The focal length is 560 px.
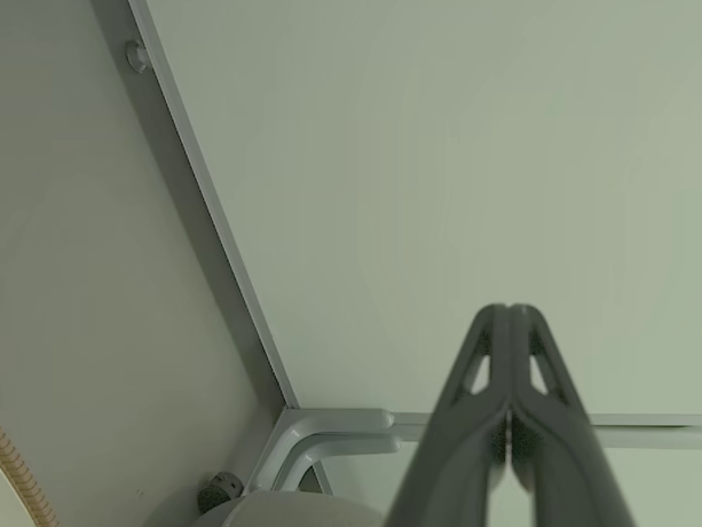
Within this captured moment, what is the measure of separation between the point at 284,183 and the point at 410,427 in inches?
17.98

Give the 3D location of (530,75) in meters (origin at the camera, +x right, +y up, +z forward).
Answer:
(0.187, 0.200, 0.574)

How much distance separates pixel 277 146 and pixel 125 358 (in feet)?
1.026

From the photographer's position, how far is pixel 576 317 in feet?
2.377

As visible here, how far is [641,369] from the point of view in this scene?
2.432 feet

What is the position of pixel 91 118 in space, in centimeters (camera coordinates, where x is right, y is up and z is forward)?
(-28.0, 16.0, 71.0)

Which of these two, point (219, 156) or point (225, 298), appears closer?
point (219, 156)

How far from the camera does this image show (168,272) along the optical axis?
82.4 cm

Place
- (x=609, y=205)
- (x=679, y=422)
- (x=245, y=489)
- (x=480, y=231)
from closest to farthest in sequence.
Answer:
(x=609, y=205) < (x=480, y=231) < (x=679, y=422) < (x=245, y=489)

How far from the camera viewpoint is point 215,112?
2.349ft

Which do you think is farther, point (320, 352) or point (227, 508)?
point (320, 352)

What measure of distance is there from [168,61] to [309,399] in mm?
536

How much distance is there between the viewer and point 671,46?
0.508 m

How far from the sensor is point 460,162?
65.4 centimetres

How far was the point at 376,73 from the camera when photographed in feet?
2.069

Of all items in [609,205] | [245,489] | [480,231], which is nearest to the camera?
[609,205]

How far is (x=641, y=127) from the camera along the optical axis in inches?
22.04

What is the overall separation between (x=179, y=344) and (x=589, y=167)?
590 millimetres

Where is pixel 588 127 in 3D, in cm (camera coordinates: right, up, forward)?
(25.7, 15.1, 58.2)

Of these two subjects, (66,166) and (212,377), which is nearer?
(66,166)

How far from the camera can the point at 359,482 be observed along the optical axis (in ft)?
3.520

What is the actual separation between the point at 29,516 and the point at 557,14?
23.99 inches

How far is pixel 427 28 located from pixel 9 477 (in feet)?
1.703
